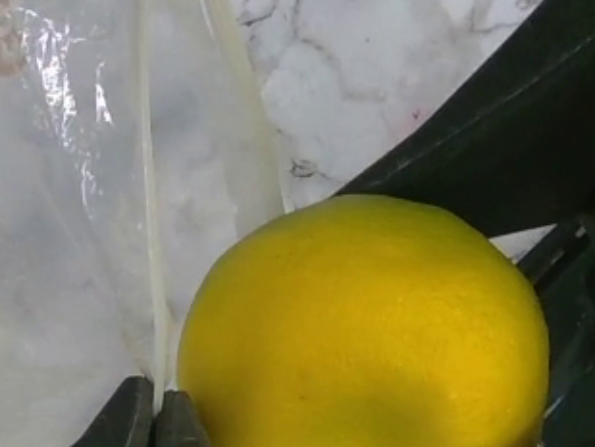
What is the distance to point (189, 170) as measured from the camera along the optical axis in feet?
1.070

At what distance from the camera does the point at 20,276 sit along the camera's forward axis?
29.0 centimetres

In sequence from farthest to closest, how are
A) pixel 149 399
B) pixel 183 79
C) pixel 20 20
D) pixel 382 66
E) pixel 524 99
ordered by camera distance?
1. pixel 382 66
2. pixel 183 79
3. pixel 20 20
4. pixel 524 99
5. pixel 149 399

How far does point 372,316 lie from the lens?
0.432 feet

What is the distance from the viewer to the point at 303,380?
0.435 feet

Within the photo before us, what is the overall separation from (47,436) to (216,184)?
0.131 m

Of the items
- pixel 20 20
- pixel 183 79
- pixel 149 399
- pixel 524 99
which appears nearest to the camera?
pixel 149 399

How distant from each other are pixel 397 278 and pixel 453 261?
1.1cm

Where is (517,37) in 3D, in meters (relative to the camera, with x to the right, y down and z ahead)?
(0.042, -0.036, 0.160)

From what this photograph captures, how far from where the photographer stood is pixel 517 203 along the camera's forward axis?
0.184 meters

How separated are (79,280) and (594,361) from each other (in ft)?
1.049

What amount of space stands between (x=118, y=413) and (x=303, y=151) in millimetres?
248

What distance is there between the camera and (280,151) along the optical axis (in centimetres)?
34.9

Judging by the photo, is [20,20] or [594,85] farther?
[20,20]

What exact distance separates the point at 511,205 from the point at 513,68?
38 mm

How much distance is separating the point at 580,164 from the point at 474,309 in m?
0.064

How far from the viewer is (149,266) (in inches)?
12.58

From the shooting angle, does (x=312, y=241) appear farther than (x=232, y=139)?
No

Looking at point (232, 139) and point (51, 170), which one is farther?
point (232, 139)

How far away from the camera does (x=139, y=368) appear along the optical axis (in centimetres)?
32.1

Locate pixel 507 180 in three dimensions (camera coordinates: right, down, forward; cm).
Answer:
(4.5, -0.9, 17.4)

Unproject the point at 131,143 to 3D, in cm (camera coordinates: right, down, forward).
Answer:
(-6.9, -3.3, 31.1)

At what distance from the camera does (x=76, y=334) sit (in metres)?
0.305
